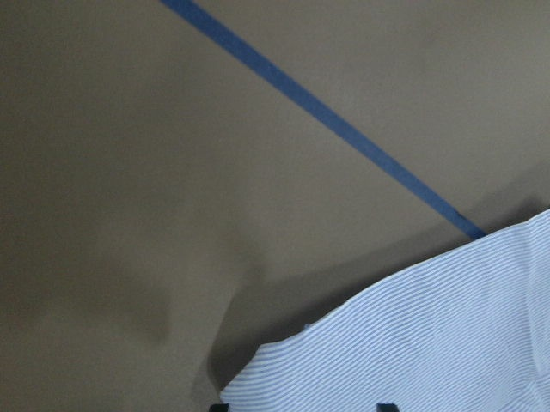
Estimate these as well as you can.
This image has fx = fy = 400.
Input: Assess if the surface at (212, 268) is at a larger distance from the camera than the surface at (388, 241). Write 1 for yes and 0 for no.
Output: 0
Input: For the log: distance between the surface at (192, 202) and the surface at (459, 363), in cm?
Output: Close to 20.3 cm.
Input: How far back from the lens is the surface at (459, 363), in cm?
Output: Its depth is about 25.9 cm.
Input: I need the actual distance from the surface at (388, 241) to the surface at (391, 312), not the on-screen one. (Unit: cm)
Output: The distance is about 4.0 cm.
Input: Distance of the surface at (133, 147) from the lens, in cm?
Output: It's about 17.3 cm away.
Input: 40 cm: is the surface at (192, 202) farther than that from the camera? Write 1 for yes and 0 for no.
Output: 0
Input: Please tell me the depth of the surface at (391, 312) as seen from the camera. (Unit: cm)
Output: It's 22.9 cm away.
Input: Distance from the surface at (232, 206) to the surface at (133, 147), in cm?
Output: roughly 5.2 cm
